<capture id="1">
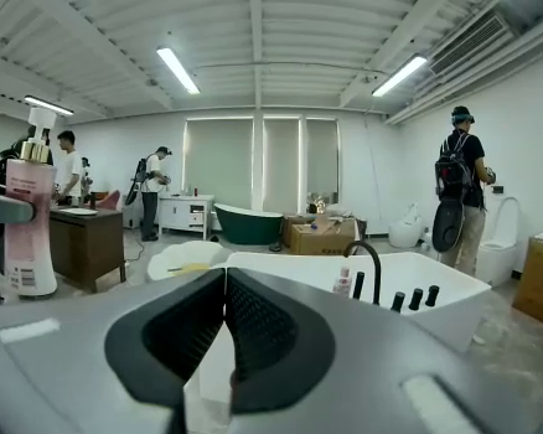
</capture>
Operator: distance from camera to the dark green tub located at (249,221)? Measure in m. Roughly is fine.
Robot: Its depth is about 3.3 m.
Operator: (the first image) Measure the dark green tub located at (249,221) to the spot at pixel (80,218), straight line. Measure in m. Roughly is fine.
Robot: It's about 2.6 m.
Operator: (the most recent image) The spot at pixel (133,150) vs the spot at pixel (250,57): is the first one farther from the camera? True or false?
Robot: true
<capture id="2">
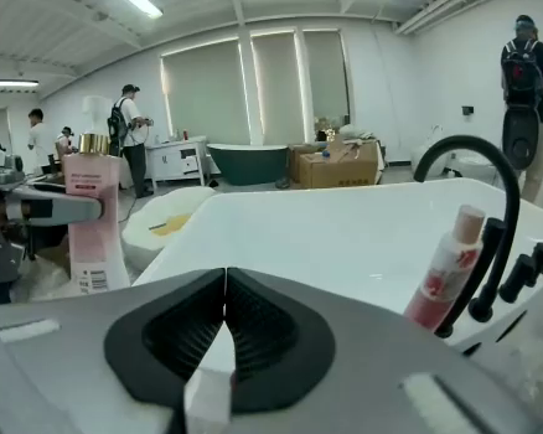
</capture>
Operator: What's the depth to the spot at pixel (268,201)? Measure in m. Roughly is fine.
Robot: I'd say 0.8 m.
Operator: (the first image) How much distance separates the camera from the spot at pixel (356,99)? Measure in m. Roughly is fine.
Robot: Somewhere near 3.6 m.
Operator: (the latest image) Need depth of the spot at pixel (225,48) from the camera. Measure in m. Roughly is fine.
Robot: Depth: 2.4 m.
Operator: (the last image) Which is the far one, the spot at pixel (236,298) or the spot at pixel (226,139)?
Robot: I'd go with the spot at pixel (226,139).
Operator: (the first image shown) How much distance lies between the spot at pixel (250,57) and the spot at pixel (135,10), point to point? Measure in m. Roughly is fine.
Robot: Close to 1.7 m.
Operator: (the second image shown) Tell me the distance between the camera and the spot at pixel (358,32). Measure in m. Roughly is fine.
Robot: About 2.4 m from the camera.
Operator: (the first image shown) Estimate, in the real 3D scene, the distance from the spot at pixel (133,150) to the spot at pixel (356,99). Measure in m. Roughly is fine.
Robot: I'd say 5.3 m.
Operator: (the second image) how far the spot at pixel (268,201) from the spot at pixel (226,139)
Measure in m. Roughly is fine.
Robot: I get 2.8 m.
